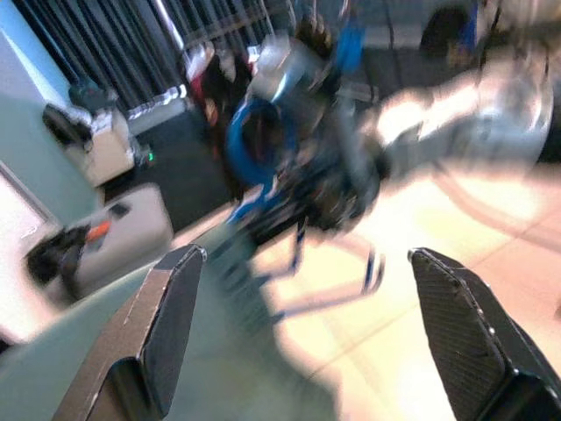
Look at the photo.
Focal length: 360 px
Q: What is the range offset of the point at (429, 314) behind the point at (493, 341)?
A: 3.1 cm
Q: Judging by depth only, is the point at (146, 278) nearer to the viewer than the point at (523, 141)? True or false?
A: True
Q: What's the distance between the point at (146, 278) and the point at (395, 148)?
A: 26.0 cm
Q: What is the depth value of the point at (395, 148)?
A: 30.3 cm
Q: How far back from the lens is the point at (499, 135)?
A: 31.2 cm
